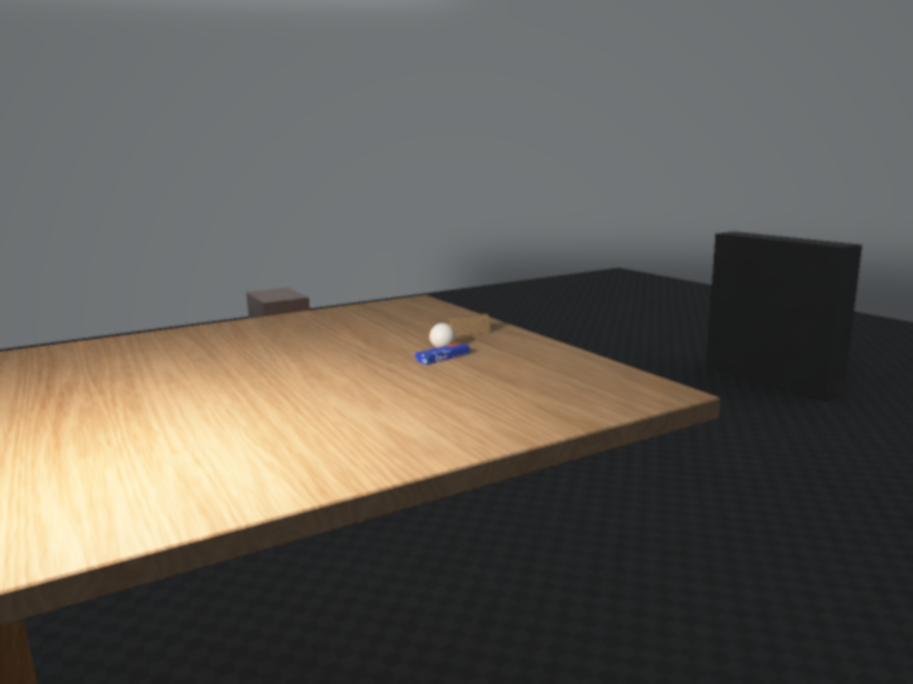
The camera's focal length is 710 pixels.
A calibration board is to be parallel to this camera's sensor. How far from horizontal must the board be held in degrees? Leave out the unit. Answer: 75
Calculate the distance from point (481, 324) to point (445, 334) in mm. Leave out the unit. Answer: 127
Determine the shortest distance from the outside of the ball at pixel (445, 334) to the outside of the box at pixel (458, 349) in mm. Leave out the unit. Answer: 8
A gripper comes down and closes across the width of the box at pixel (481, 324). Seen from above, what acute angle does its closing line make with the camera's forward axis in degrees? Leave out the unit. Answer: 12
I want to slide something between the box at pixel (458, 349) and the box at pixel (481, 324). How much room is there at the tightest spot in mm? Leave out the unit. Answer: 97
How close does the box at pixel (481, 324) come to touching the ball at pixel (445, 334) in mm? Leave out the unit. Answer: 61
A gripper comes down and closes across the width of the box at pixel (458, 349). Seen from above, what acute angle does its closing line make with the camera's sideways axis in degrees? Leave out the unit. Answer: 51
